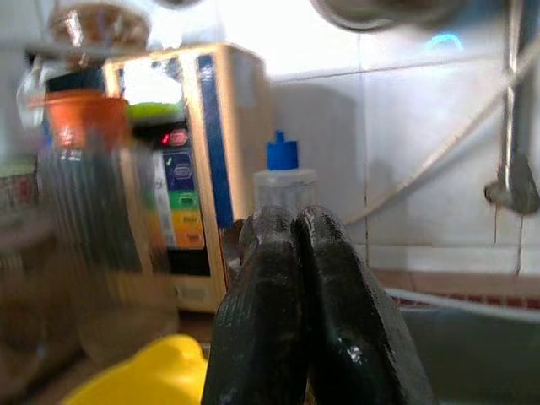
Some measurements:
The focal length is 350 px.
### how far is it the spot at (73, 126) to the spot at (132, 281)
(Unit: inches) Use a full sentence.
Taking depth into account, the spot at (73, 126) and the spot at (132, 281) are 6.3 inches apart.

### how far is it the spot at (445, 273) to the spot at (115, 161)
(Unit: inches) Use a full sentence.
Taking depth into account, the spot at (445, 273) and the spot at (115, 161) are 17.0 inches apart.

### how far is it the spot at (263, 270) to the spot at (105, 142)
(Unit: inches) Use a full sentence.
Taking depth into account, the spot at (263, 270) and the spot at (105, 142) are 10.8 inches apart.

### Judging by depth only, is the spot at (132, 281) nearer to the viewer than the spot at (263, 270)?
Nope.

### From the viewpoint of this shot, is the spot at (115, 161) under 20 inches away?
Yep.

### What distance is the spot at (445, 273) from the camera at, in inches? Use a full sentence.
The distance from the camera to the spot at (445, 273) is 18.1 inches.

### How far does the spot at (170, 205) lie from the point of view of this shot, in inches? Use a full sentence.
Along the camera's viewing axis, the spot at (170, 205) is 13.7 inches out.

